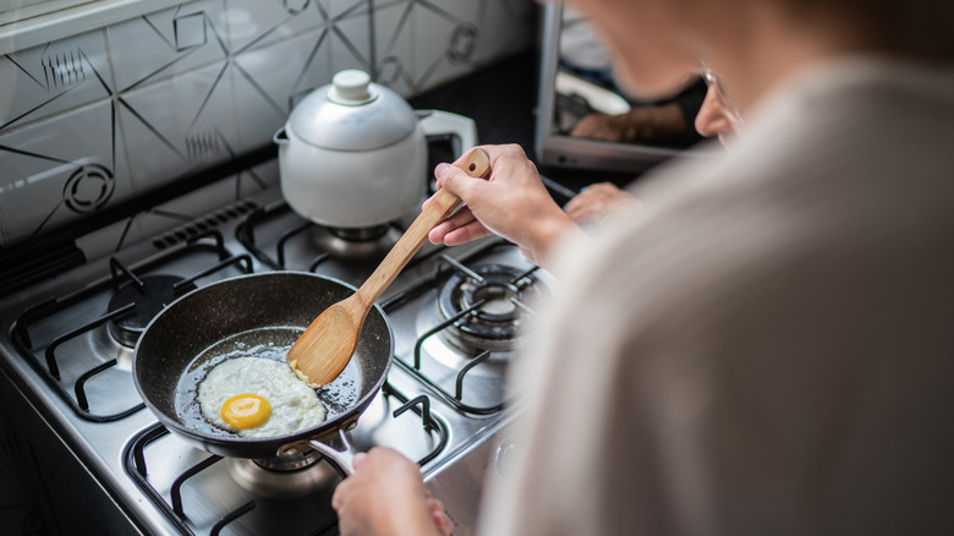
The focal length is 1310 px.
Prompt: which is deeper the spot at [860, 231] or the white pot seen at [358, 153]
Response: white pot seen at [358, 153]

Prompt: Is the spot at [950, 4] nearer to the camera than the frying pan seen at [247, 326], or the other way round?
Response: spot at [950, 4]

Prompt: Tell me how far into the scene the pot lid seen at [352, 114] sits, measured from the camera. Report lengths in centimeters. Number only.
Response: 135.2

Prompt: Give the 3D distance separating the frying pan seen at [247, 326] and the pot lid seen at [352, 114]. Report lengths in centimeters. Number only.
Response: 24.3

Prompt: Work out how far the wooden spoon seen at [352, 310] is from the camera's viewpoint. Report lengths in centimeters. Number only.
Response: 122.6

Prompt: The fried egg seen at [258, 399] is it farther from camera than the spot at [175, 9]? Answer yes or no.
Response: no

